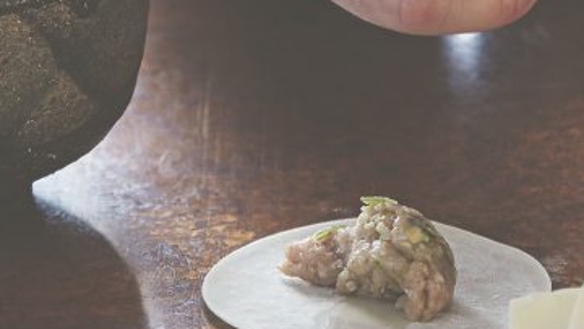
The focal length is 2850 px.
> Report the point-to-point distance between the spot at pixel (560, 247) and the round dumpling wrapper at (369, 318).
Roughly 7.2 cm in a straight line.
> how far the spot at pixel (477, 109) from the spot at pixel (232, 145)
They're about 8.1 cm apart.
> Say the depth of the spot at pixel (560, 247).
The camera is 82.4 cm from the spot at pixel (560, 247).
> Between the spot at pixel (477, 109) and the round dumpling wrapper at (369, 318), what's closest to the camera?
Pretty sure it's the round dumpling wrapper at (369, 318).
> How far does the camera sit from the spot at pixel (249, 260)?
It's about 80.6 cm away.
